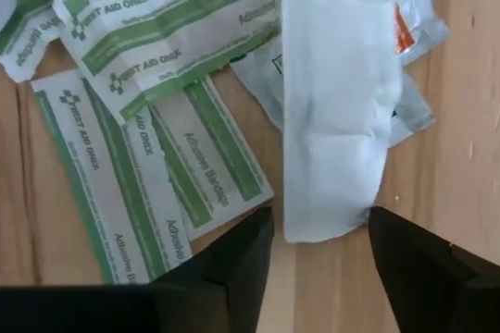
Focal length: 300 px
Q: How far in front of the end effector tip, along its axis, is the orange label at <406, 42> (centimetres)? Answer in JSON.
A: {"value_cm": 1.3}
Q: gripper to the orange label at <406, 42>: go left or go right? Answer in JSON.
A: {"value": "right"}
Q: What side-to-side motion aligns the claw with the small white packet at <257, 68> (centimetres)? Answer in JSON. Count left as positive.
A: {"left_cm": 2.3}
